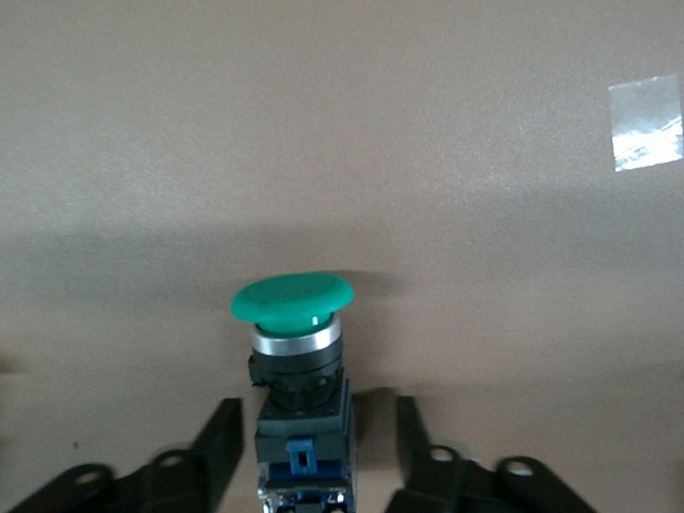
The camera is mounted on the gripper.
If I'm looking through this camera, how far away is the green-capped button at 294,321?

12.6 cm

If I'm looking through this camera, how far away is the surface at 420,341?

15.8 cm

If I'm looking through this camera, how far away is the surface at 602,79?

14.3 cm

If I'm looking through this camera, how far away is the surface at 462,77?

14.6 cm

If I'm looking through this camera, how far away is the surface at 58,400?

16.8 cm

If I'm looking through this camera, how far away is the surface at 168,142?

15.3 cm

